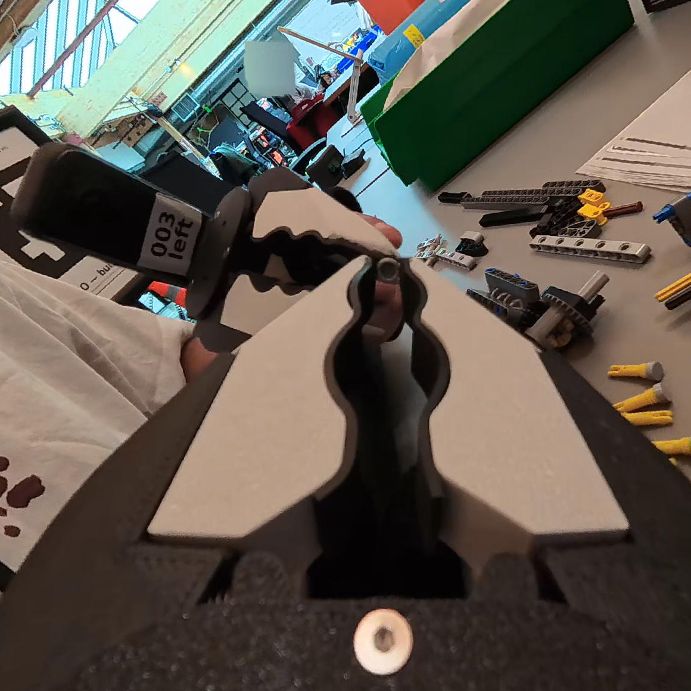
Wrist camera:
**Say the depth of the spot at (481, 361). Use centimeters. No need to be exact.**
Approximately 9 centimeters

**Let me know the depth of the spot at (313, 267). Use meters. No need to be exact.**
Approximately 0.24 meters

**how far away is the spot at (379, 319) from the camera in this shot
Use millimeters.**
Approximately 287 millimeters

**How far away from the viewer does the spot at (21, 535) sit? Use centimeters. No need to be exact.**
Approximately 26 centimeters

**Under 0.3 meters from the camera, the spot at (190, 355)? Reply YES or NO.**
NO

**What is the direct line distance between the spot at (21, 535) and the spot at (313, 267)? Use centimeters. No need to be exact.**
Approximately 19 centimeters

